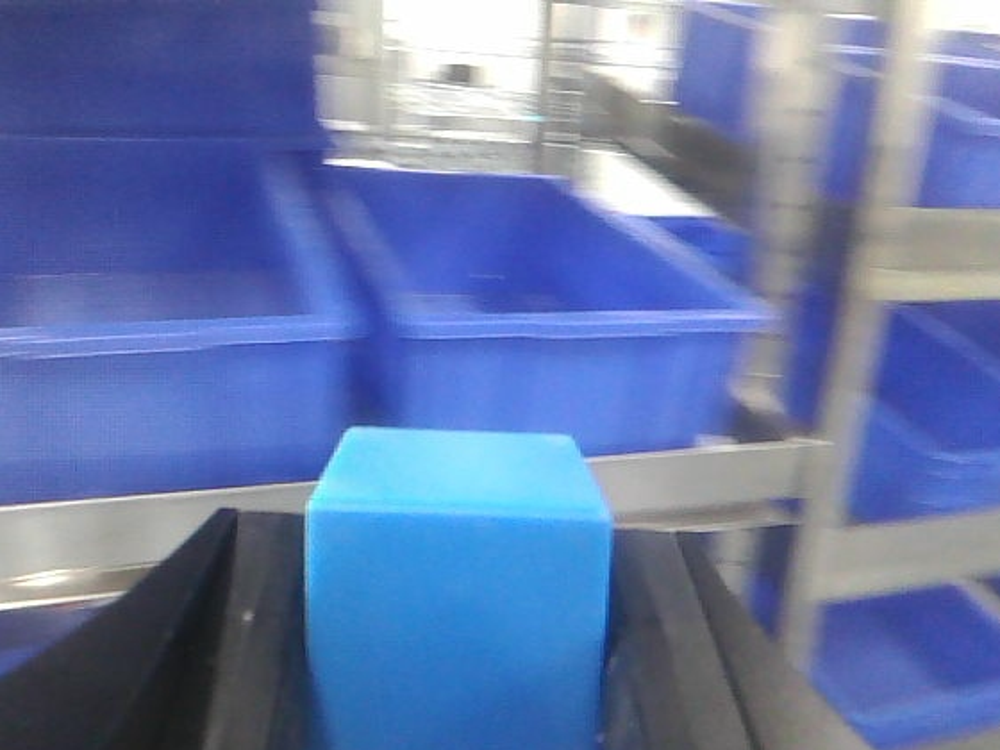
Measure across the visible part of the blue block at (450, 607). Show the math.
Actual size ≈ 3.4 cm
Endpoints: (308, 603), (606, 613)
Size in the image = sqrt((606 - 308)^2 + (613 - 603)^2) = 298 px
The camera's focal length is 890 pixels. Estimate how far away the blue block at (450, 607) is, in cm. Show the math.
Depth = focal length * actual size / size in the image = 890 * 3.4 / 298 = 10.2 cm
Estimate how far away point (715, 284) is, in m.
0.843
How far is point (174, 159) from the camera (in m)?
1.072
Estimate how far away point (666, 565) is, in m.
0.106
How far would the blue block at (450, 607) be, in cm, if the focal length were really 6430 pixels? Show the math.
Depth = focal length * actual size / size in the image = 6430 * 3.4 / 298 = 73.4 cm
